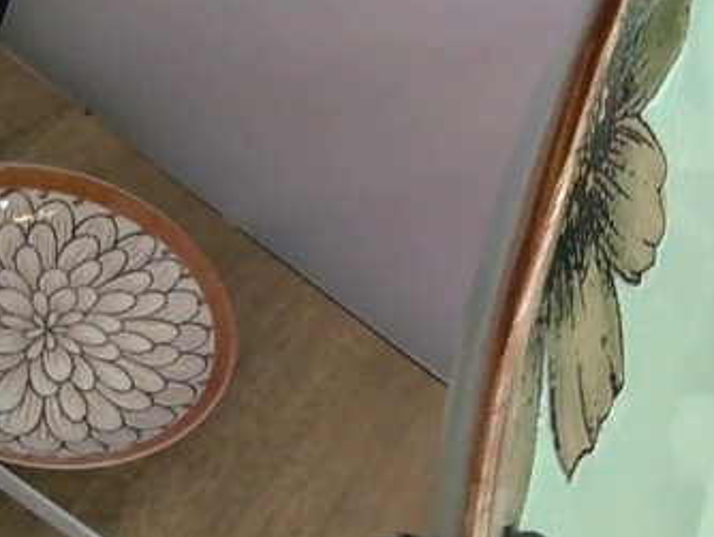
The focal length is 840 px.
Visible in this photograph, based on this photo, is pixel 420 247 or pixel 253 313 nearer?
pixel 253 313

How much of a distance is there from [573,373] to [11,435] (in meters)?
0.386

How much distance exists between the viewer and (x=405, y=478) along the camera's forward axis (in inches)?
22.95

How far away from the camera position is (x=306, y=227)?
71.3 centimetres

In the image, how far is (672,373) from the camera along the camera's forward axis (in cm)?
17.1

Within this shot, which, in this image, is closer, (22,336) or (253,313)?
(22,336)

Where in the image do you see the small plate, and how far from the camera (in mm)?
(33, 313), 510 mm

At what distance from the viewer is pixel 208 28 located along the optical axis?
25.68 inches

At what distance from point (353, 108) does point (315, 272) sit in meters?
0.160

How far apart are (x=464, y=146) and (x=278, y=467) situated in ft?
0.876

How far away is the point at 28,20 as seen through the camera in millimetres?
709

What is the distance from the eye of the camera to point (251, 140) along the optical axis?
68.9 cm

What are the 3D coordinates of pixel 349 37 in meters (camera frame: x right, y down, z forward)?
(-0.004, -0.167, 0.613)

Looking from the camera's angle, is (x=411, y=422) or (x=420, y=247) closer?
(x=411, y=422)

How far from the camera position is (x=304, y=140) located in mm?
671

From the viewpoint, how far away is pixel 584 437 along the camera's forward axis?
14.2 cm

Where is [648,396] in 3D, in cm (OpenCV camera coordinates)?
(5.9, 2.6, 16.4)

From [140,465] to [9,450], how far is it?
79mm
